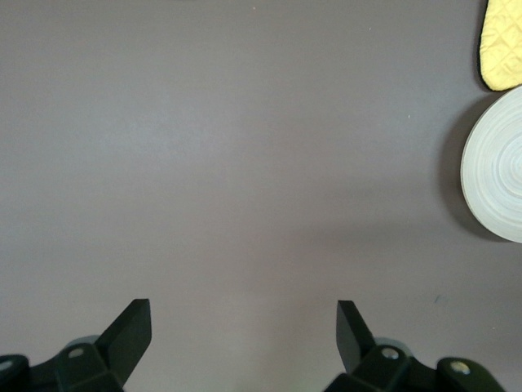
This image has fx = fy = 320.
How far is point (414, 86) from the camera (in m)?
0.60
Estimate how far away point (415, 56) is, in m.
0.59
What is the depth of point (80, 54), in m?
0.59
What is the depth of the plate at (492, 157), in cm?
60.7
